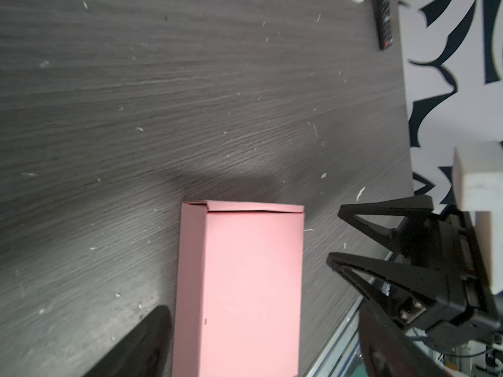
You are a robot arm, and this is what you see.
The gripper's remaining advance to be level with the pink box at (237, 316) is 4.1 cm.
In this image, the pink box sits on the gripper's left.
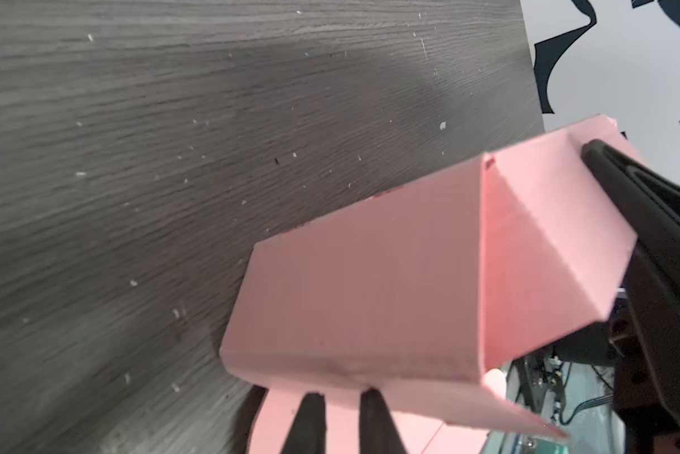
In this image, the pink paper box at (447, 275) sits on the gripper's right.
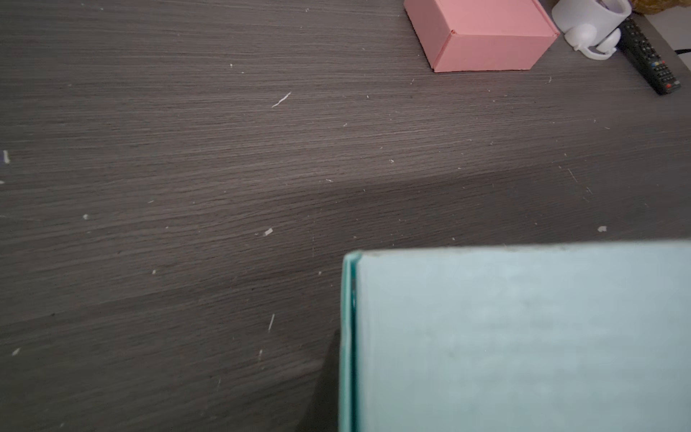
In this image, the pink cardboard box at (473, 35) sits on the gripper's right.
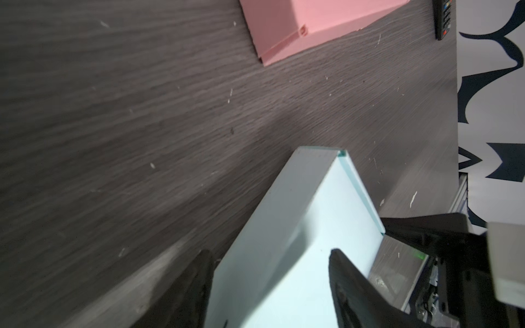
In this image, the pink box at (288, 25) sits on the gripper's right.
